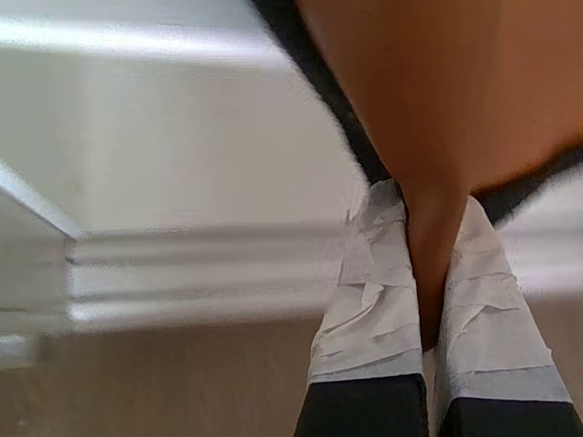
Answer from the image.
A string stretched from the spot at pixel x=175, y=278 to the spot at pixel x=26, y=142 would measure 0.271 meters.
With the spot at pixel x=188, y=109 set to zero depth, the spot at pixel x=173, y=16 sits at -0.460 meters.
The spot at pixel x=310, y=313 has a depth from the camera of 0.674 meters.
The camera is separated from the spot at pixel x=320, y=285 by 0.675 meters.
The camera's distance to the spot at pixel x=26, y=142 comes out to 0.415 meters.
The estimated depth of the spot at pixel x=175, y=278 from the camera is 0.648 meters.
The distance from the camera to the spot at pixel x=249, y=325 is 0.727 meters.
